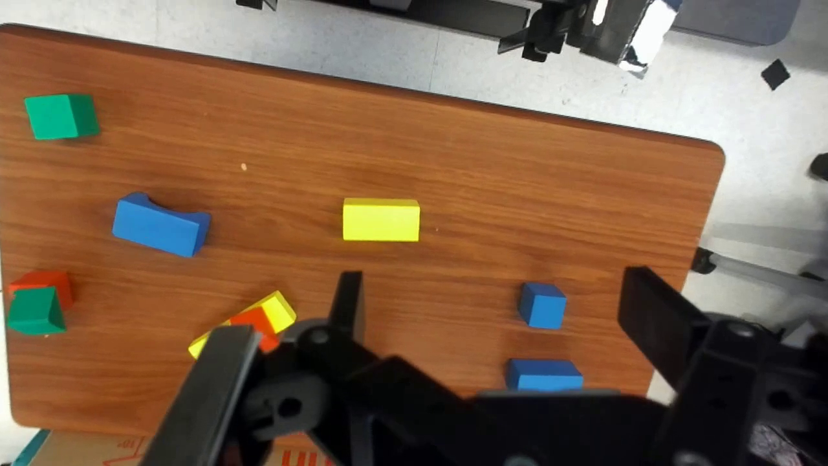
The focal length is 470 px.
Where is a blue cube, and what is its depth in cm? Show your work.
Pixel: (541, 306)
Endpoints: (519, 302), (564, 309)
Apparent size = √((564 - 519)² + (309 - 302)²) = 46 px
True size ≈ 3.9 cm
Distance from the camera = focal length · true size / apparent size = 470 · 3.9 / 46 = 39.8 cm
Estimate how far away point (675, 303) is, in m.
0.131
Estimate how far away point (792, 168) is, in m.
1.215
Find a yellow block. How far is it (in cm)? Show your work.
Pixel: (378, 219)
Endpoints: (343, 219), (419, 219)
Apparent size = 419 - 343 = 76 px
True size ≈ 5.6 cm
Distance from the camera = focal length · true size / apparent size = 470 · 5.6 / 76 = 34.6 cm
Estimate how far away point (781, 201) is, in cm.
123.9
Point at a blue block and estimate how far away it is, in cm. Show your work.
Pixel: (168, 230)
Endpoints: (153, 247), (165, 208)
Apparent size = √((165 - 153)² + (247 - 208)²) = 41 px
True size ≈ 3.3 cm
Distance from the camera = focal length · true size / apparent size = 470 · 3.3 / 41 = 37.8 cm
